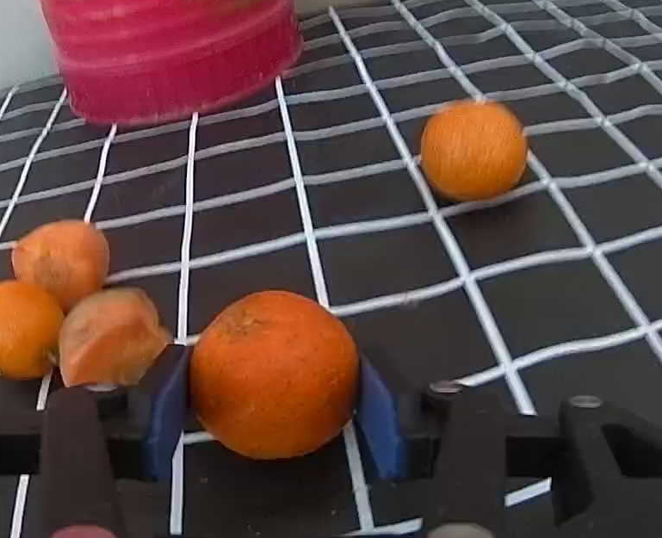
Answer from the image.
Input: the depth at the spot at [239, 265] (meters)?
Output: 0.219 meters
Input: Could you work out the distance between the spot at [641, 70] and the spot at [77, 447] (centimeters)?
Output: 31.2 centimeters
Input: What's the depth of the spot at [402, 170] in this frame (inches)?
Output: 9.8 inches
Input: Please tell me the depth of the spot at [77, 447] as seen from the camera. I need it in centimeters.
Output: 7.5 centimeters
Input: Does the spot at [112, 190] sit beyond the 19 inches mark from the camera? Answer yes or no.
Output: No
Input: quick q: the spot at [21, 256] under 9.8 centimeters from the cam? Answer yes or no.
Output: No
